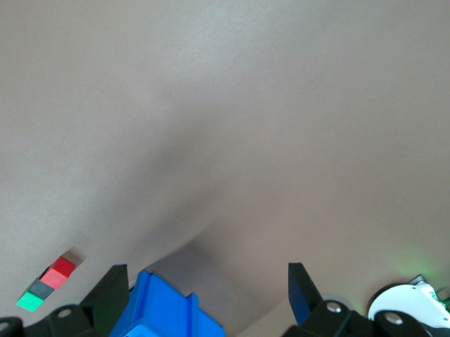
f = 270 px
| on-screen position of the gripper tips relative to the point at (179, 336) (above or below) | above |
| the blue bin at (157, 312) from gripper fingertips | 376 millimeters |
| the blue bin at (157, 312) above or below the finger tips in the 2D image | below |
